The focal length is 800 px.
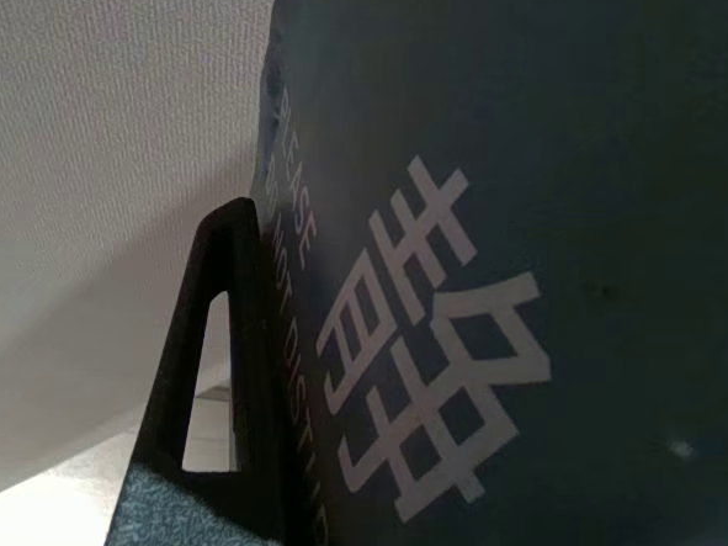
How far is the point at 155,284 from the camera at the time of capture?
29.3 cm

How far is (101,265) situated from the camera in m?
0.276

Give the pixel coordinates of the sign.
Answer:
(657, 114)

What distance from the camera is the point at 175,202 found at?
0.808 feet

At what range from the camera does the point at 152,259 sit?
27.6 cm

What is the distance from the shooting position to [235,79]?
20.2 cm

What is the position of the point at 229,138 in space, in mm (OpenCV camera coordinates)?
(-38, -38, 221)

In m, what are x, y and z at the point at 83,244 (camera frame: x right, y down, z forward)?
(-0.097, -0.009, 0.263)

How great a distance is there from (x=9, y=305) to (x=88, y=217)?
0.076 metres

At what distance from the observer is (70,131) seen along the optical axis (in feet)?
0.690

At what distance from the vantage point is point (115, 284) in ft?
0.952

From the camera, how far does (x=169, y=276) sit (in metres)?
0.289

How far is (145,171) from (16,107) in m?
0.044
